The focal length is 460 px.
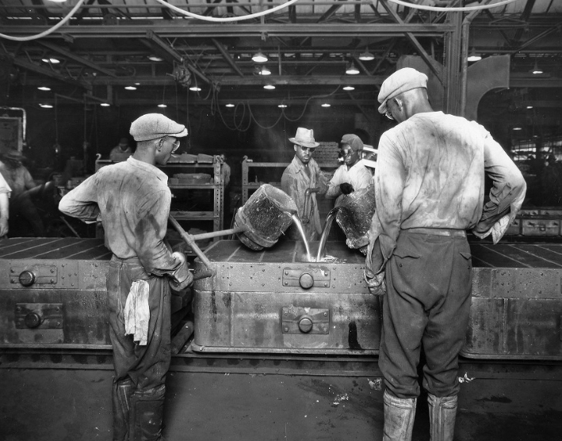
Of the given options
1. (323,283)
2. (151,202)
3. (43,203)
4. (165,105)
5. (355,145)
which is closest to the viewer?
(151,202)

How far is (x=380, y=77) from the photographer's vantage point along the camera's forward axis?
10.5m

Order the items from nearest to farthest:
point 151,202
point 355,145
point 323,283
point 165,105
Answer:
point 151,202
point 323,283
point 355,145
point 165,105

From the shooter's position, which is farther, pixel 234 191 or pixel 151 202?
pixel 234 191

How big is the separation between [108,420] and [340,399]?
1780 mm

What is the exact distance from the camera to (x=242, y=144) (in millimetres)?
14414

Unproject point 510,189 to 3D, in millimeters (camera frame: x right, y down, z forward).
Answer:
(1419, -191, 2824)

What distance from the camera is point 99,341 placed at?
3711mm

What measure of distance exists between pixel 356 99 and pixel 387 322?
11.6 m

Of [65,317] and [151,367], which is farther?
[65,317]

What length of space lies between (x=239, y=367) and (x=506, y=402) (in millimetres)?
2156

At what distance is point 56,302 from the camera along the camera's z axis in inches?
143

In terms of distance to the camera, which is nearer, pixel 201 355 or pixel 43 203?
pixel 201 355

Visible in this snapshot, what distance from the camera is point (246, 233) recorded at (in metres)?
3.82

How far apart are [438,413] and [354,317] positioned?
1.00 meters

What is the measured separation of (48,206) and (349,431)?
7892 mm

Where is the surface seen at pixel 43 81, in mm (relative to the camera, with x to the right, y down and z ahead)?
(-6290, -3681, 12141)

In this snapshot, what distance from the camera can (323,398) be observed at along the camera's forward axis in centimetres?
365

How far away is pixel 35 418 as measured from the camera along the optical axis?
342 centimetres

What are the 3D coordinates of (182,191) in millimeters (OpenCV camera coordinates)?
(-1647, -491, 7664)

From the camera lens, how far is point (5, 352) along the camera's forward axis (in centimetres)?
389

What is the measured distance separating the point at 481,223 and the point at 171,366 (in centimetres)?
271

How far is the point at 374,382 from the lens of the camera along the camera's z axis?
12.6 feet
